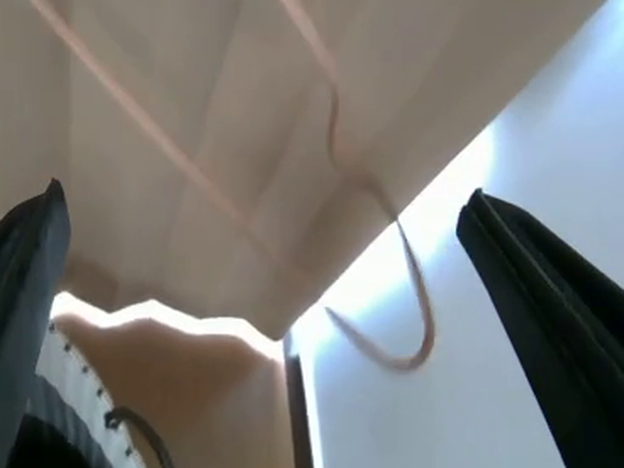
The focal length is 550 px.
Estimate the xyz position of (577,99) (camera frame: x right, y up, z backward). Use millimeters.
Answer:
(289, 150, -657)

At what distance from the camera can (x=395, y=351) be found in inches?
33.73

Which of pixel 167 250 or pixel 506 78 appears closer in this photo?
pixel 506 78

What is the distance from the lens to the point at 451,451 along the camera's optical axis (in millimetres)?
745

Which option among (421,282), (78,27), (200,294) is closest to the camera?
(78,27)

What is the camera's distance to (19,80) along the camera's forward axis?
0.59 metres

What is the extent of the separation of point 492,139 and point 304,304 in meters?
0.49

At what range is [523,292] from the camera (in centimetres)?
17.2

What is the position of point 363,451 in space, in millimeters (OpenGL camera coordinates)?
(79, -347, -898)

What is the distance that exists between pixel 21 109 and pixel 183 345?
2.051 ft

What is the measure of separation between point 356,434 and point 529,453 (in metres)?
0.33

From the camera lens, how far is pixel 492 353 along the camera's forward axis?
714 millimetres

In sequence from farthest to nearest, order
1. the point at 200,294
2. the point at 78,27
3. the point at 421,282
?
the point at 200,294 → the point at 421,282 → the point at 78,27

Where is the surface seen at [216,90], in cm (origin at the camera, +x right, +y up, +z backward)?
(-12.6, 18.8, -70.8)

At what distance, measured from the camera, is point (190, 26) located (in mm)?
608

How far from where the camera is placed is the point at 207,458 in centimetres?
101.8

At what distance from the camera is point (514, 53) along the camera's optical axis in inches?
26.19

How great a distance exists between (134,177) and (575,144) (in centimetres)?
58.3

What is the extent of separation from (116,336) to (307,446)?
0.43m

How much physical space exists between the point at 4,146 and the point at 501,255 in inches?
27.22

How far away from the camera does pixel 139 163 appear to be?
2.606ft

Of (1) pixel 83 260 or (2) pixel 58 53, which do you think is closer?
(2) pixel 58 53

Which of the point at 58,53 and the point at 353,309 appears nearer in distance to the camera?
the point at 58,53
